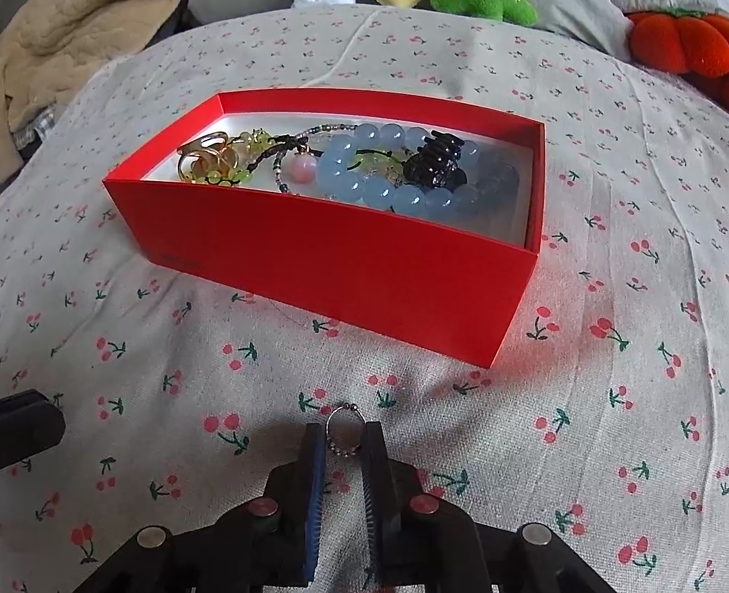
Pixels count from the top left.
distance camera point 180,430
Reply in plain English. The distance from the camera to point 180,430 is 0.117 meters.
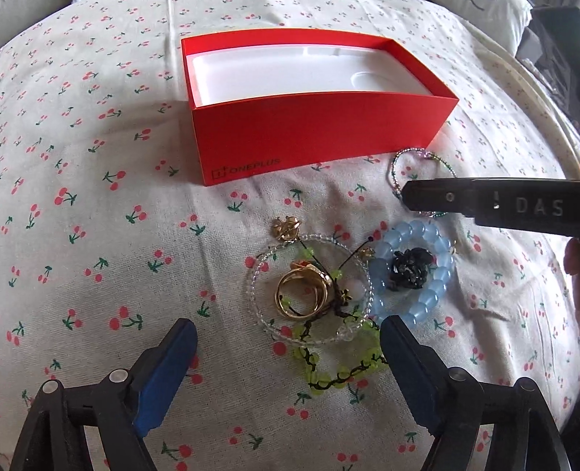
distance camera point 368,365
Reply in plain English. The distance from the camera to point 368,365 is 0.110 meters.
